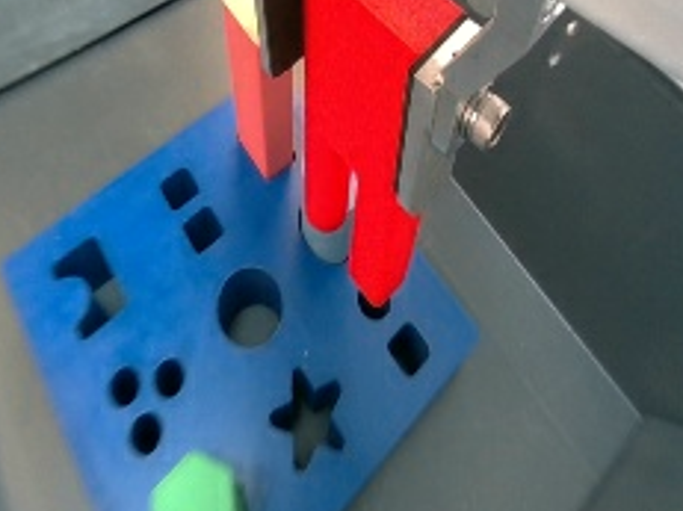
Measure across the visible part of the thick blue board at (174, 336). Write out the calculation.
Real size ≈ 24.3 cm
Edges: (46, 232), (360, 488)
Size in pixels = √((360 - 46)² + (488 - 232)²) = 405 px
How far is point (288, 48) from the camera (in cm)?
15.6
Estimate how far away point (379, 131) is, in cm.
13.6
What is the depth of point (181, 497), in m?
0.211
